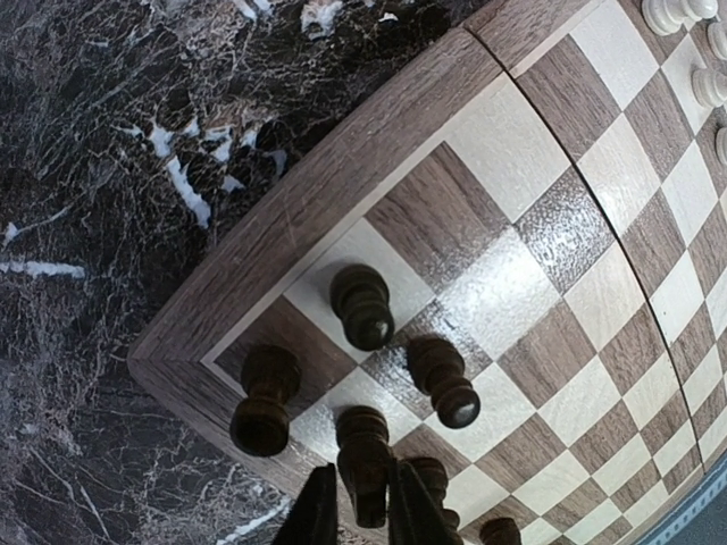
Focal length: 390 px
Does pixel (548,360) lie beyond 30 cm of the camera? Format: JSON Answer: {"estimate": false}
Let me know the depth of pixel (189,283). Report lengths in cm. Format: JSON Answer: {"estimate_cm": 10.3}
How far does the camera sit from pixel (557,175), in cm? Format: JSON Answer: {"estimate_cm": 10.1}
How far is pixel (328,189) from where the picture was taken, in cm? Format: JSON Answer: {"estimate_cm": 9.7}
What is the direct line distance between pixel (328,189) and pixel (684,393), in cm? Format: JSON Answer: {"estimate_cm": 18.2}
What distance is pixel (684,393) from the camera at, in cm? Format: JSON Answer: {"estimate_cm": 13.1}
